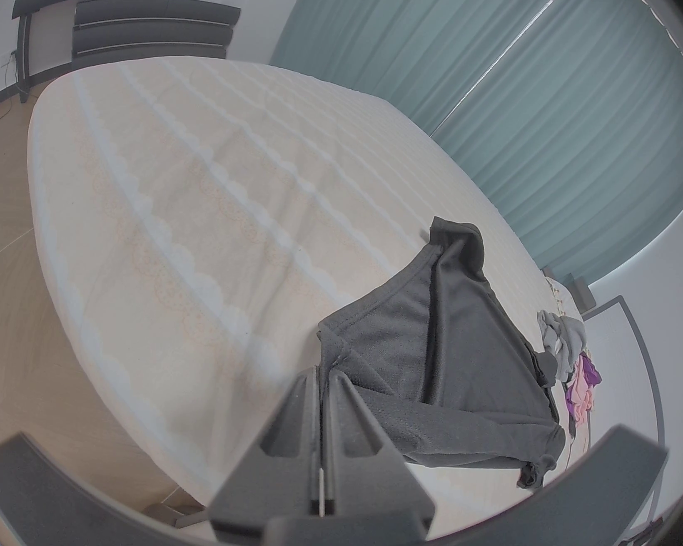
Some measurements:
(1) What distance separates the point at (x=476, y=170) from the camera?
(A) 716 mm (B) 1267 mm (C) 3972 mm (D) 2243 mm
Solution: (B)
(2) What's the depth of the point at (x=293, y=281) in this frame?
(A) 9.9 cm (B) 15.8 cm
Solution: (B)
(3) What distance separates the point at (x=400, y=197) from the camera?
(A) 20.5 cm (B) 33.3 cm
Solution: (B)
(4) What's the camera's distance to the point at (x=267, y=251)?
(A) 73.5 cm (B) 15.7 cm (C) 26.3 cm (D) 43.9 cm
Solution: (B)
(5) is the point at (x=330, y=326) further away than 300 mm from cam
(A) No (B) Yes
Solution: (A)
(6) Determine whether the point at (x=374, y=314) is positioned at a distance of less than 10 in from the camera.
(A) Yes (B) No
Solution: (A)
